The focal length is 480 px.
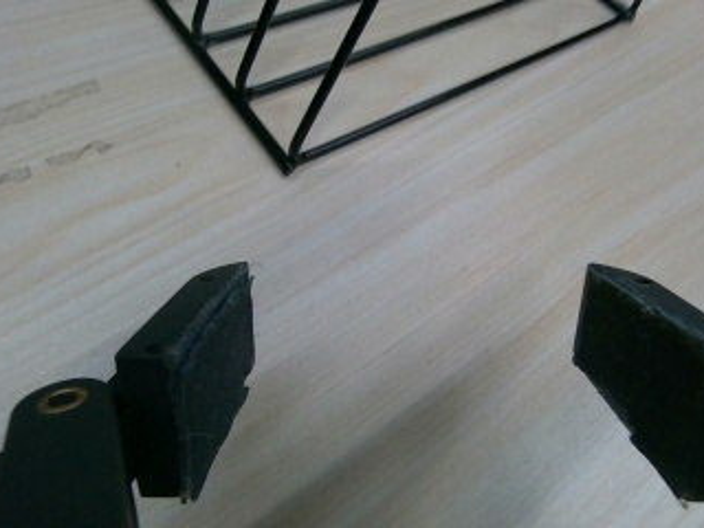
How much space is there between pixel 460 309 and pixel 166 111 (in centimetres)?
11.7

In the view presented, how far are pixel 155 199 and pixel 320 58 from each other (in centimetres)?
8.6

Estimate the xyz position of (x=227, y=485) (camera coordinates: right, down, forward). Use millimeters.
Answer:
(-29, 52, 113)

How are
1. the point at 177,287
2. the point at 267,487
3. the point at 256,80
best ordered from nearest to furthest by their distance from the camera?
1. the point at 267,487
2. the point at 177,287
3. the point at 256,80

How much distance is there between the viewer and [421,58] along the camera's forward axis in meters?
0.19

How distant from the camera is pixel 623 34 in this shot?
22.0cm

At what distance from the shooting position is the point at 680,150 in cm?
18.6

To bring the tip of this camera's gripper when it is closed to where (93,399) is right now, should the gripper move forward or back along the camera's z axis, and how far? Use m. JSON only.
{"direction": "back", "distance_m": 0.047}

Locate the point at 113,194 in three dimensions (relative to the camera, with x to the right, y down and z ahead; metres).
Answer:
(-0.071, -0.021, 0.146)

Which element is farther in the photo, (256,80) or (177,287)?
(256,80)

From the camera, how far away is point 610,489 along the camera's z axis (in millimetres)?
121

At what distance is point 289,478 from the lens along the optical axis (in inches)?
4.52

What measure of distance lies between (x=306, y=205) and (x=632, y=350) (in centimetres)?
10.1

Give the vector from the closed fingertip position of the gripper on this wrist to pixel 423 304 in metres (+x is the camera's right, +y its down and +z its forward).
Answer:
(0.006, 0.004, 0.028)

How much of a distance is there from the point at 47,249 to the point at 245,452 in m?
0.08

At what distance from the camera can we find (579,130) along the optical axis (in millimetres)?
185

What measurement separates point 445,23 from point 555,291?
5.07 inches

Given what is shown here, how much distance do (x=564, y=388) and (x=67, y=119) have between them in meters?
0.17

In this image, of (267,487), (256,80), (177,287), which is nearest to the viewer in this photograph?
(267,487)

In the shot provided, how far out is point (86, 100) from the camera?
16.1 cm

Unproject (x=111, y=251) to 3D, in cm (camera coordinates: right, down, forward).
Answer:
(-6.7, -0.3, 13.7)

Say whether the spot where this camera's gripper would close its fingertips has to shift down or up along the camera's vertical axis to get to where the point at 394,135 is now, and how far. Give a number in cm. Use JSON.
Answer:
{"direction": "up", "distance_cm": 5.4}

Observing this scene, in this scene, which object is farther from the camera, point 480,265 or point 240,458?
point 480,265

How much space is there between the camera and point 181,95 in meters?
0.17

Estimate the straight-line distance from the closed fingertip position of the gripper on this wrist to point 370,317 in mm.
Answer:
27

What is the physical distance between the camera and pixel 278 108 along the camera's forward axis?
171 millimetres
